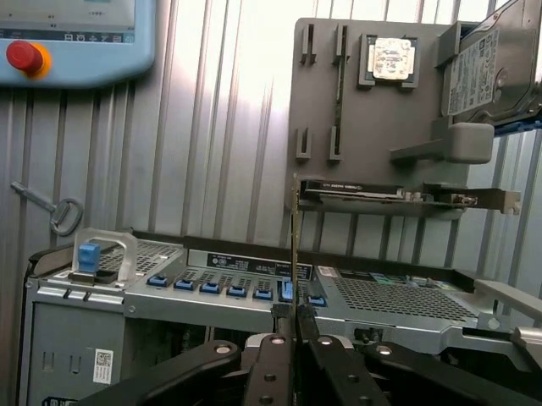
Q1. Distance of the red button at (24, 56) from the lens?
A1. 32.9 cm

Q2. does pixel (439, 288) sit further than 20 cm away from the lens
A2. Yes

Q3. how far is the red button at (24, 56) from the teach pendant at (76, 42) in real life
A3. 5.1 cm

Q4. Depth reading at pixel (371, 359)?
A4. 9.6 cm

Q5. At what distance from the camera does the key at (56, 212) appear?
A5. 39.2 cm

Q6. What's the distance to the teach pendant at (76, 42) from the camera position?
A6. 34.7 cm

